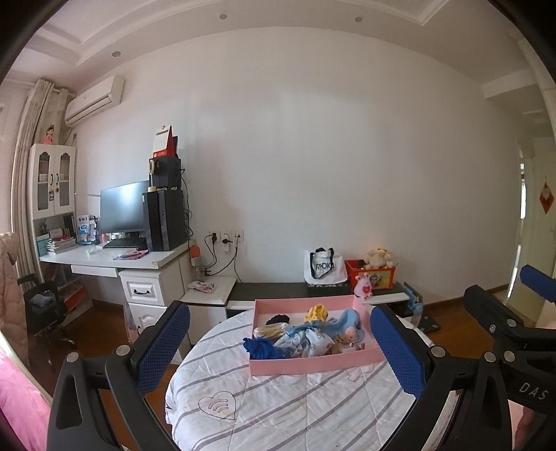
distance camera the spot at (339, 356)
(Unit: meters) approximately 0.380m
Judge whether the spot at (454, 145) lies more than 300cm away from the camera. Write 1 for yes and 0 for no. 0
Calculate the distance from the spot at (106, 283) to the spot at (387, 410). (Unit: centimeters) approximately 245.3cm
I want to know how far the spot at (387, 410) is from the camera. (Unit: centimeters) approximately 26.3cm
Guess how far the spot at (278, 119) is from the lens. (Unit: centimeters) approximately 132.5cm
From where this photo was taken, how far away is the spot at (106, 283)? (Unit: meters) approximately 1.705m
